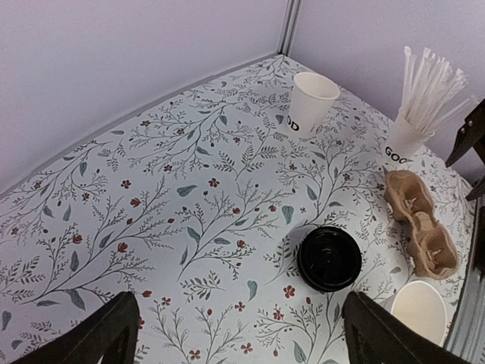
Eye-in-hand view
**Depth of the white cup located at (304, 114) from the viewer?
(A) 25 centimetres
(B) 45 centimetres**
(B) 45 centimetres

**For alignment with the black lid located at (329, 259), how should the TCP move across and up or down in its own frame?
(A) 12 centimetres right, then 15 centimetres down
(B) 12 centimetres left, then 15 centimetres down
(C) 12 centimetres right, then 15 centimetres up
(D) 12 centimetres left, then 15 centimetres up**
(A) 12 centimetres right, then 15 centimetres down

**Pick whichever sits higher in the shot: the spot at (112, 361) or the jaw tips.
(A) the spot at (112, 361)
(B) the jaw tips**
(B) the jaw tips

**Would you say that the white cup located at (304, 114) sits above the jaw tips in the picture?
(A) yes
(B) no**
(A) yes

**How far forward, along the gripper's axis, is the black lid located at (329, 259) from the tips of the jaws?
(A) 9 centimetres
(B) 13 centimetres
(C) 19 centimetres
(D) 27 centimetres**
(C) 19 centimetres

